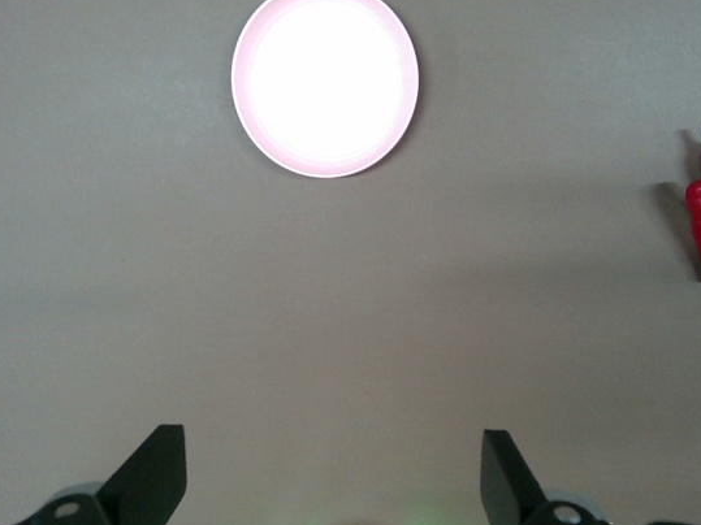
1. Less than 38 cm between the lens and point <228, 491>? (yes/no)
No
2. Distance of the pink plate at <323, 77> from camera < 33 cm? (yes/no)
No
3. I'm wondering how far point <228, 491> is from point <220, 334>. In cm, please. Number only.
23.6
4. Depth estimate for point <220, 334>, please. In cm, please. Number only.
64.3
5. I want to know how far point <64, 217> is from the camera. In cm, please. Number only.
62.3
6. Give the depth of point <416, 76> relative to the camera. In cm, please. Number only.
52.6
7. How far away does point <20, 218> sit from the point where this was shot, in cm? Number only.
62.9
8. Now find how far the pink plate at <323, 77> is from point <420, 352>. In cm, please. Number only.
34.3
